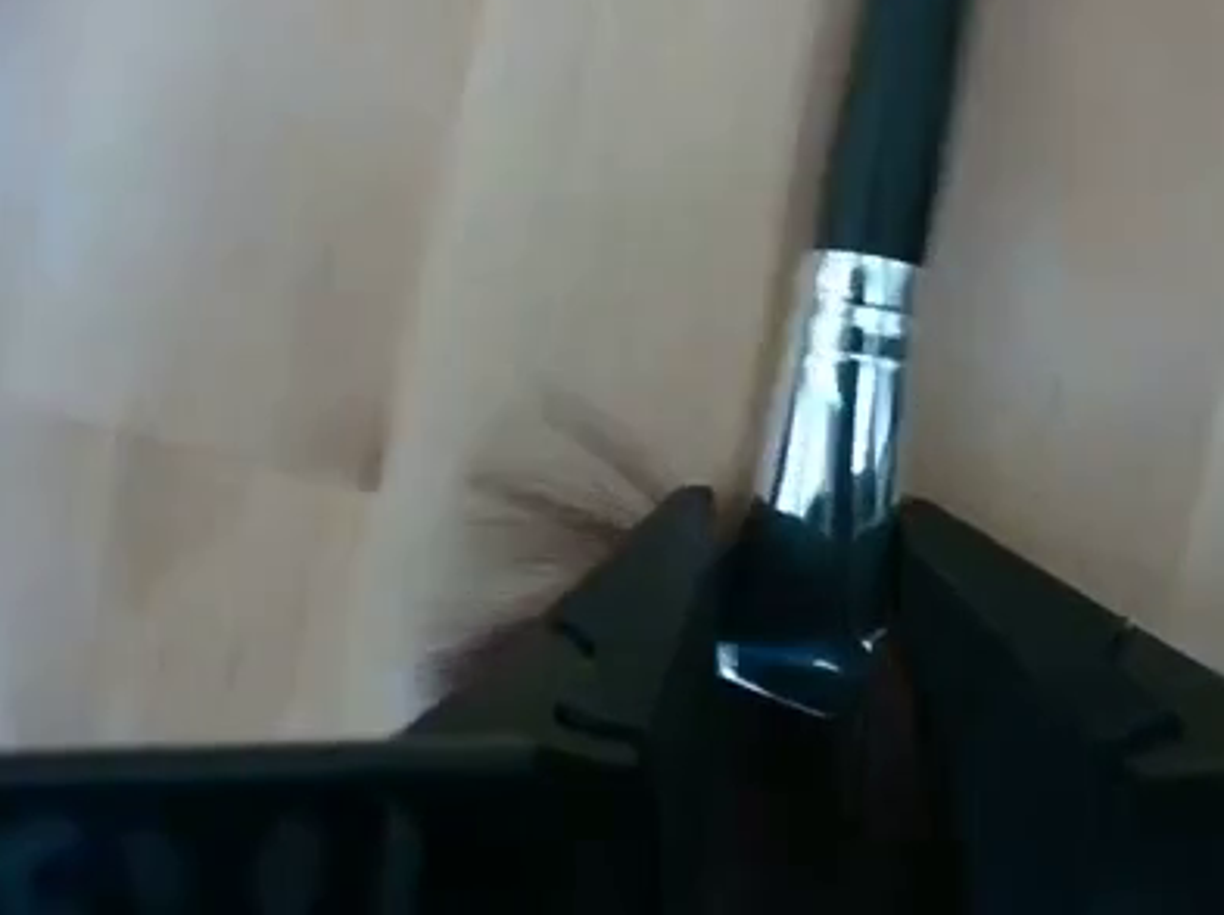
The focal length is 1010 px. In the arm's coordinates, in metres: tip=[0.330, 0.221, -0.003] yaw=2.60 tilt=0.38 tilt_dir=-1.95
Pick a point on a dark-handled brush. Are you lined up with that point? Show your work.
Dark-handled brush: at (901, 48)
Going straight down, the gripper lands at: (815, 539)
Offset right in the image ≈ 0.007 m
Offset up in the image ≈ 0.045 m
Image right, in the arm's axes = (cos(yaw), sin(yaw)) = (cos(2.60), sin(2.60)) = (-0.857, 0.516)
Image up, in the arm's axes = (-sin(yaw), cos(yaw)) = (-0.516, -0.857)
Move = offset right × image right + offset up × image up = 0.007 × (-0.857, 0.516) + 0.045 × (-0.516, -0.857) = (-0.029, -0.035) m
Goal = tip + move = (0.330, 0.221) + (-0.029, -0.035) = (0.301, 0.186) m
Distance to move = √((-0.029)² + (-0.035)²) = 0.045 m
Lined up (within 0.02 m)? 0.045 ≥ 0.02, so no
